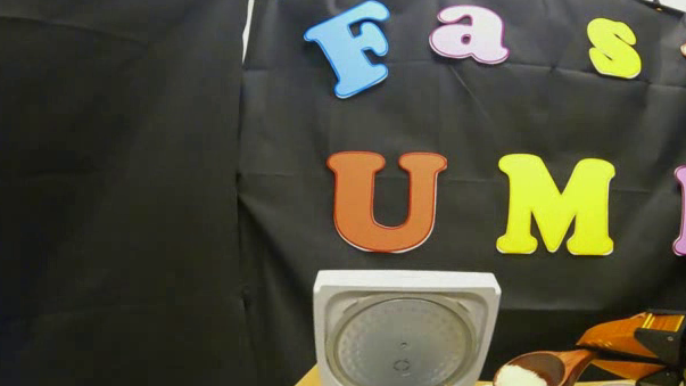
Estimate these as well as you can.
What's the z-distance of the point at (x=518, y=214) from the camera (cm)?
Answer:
86.0 centimetres
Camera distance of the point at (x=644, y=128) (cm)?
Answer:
74.2 centimetres
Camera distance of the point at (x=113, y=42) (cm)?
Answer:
64.4 centimetres
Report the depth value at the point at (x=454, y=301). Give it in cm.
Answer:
39.5 centimetres
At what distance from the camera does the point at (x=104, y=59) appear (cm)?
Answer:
63.3 centimetres
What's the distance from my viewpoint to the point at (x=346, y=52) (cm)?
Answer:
98.9 centimetres
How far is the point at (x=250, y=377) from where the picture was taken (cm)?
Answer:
96.0 centimetres
